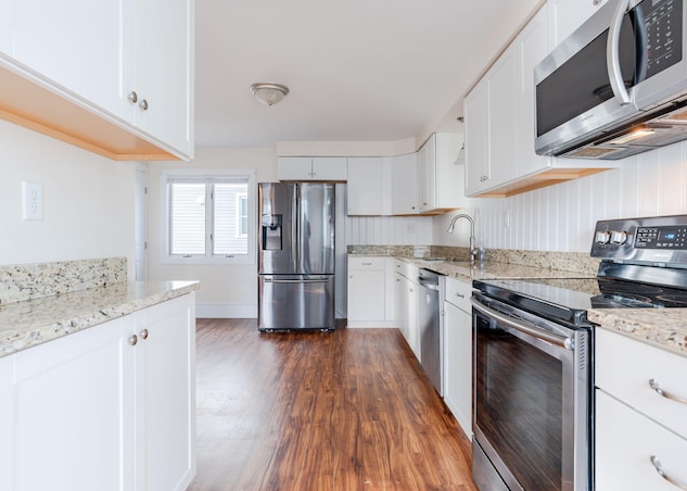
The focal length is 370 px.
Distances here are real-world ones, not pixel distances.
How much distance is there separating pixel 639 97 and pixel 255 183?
459cm

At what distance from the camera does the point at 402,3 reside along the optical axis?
2021 mm

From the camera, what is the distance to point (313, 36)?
2.33 meters

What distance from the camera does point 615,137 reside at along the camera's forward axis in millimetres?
1301

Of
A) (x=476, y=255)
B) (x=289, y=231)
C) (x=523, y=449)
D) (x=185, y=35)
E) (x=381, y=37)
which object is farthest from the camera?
(x=289, y=231)

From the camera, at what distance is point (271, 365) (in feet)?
10.3

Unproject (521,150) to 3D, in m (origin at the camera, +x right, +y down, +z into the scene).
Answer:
(0.88, -0.47, 1.83)

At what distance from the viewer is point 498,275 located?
5.92 feet

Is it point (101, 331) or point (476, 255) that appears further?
point (476, 255)

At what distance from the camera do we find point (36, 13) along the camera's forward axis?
791 mm

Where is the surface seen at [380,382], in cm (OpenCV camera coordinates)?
(27, 102, 276)

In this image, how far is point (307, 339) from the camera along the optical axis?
399 centimetres

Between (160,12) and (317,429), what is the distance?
6.76ft

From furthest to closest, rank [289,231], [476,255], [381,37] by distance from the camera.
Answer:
[289,231], [476,255], [381,37]

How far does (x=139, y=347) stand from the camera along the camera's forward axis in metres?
1.11

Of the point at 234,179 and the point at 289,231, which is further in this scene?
the point at 234,179

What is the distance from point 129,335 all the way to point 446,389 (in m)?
1.87

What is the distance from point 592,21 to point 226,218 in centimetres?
459

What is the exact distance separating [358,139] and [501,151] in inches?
111

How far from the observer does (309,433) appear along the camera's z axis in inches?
80.3

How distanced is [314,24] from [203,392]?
8.18ft

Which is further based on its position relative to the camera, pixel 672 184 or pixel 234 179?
pixel 234 179

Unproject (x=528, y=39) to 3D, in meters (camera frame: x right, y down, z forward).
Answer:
(0.88, -0.98, 1.77)
